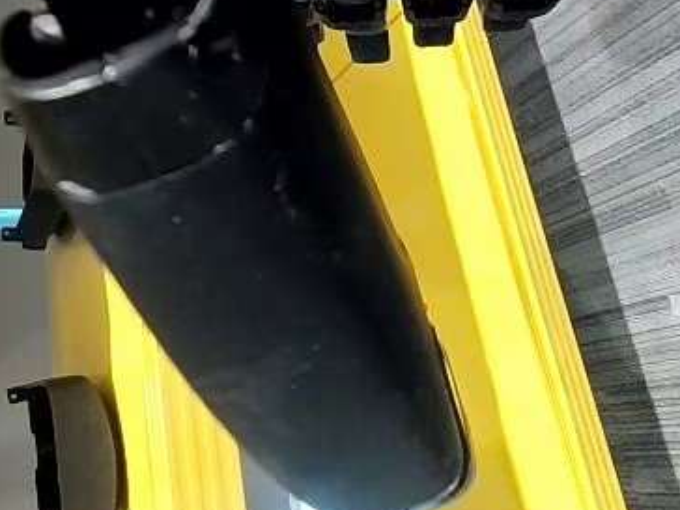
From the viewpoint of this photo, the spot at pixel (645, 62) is 74 cm away.
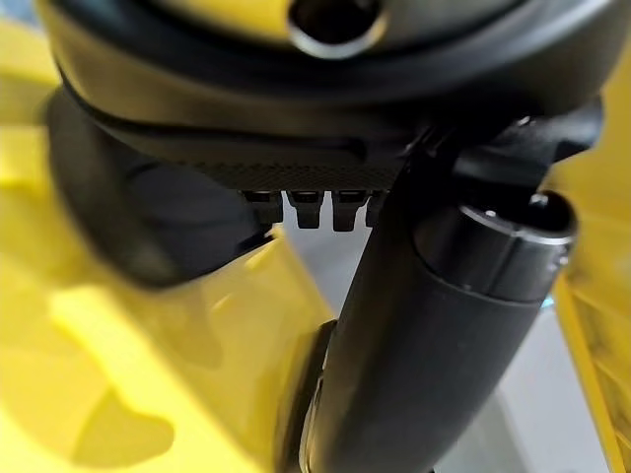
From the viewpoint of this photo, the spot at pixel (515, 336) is 7 cm away.
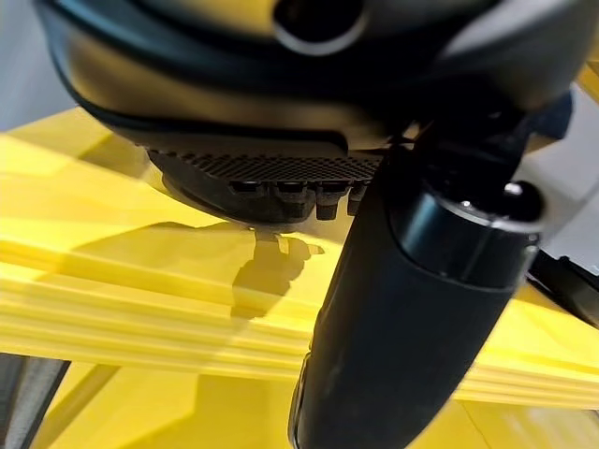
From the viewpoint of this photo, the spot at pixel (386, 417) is 8 cm away.
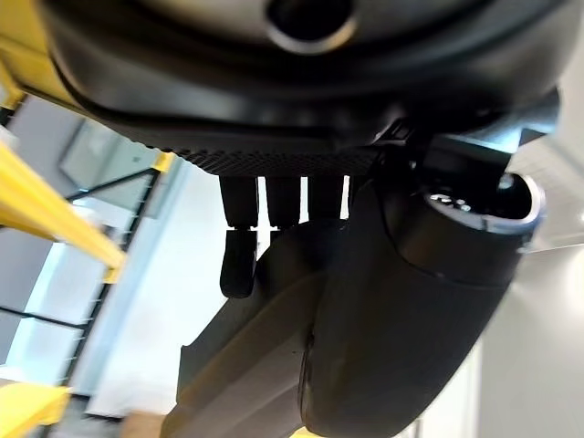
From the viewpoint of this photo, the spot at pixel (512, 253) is 6 cm away.
